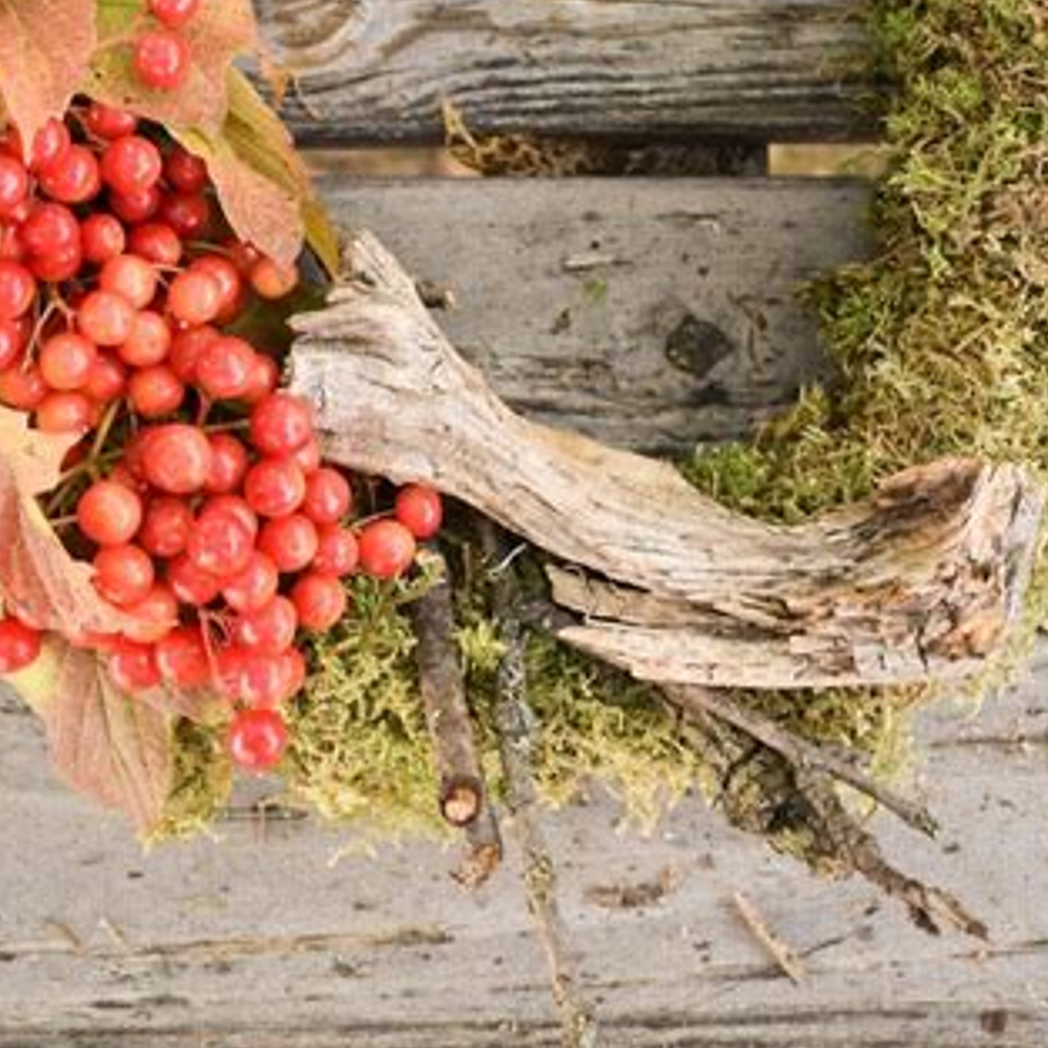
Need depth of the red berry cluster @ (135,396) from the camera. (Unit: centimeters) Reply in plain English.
In this image, the depth of the red berry cluster @ (135,396) is roughly 57.6 centimeters.
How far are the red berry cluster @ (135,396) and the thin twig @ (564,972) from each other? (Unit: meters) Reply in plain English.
The straight-line distance between the red berry cluster @ (135,396) and the thin twig @ (564,972) is 0.138 meters.
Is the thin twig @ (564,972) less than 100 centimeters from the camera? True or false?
true
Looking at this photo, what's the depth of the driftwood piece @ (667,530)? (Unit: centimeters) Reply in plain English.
The distance between the lens and the driftwood piece @ (667,530) is 60.9 centimeters.
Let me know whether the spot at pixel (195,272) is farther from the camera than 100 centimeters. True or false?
false
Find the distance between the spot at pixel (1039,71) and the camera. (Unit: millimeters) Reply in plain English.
Looking through the camera, the spot at pixel (1039,71) is about 632 millimeters away.
